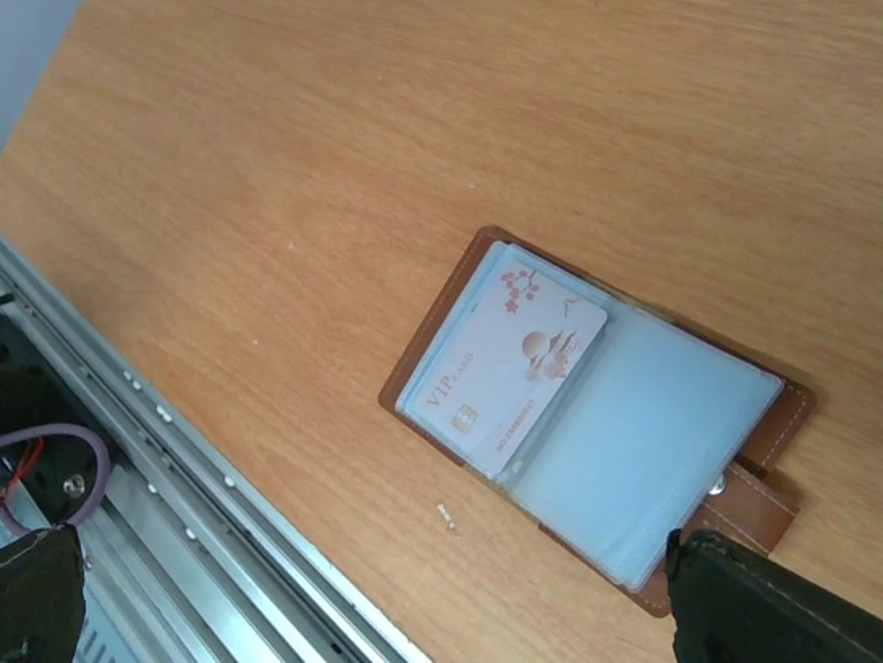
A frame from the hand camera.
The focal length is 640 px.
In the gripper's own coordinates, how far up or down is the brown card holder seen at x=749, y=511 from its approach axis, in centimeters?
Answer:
You'd move 8.3 centimeters down.
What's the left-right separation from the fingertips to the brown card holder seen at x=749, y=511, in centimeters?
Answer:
Estimate: 13.5 centimeters to the right.
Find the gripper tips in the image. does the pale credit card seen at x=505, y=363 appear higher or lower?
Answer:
In the image, the pale credit card seen at x=505, y=363 appears higher than the gripper tips.
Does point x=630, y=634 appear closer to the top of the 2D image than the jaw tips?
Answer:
Nope.
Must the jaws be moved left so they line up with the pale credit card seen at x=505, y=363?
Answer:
Nope
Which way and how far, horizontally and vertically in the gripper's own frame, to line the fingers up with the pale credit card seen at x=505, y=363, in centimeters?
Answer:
It's 5.9 centimeters to the right and 6.3 centimeters down in the gripper's frame.
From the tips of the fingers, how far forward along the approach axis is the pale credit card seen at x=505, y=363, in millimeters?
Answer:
Looks like 183 millimeters.
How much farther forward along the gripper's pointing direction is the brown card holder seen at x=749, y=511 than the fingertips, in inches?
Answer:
Around 4.2 inches to go.
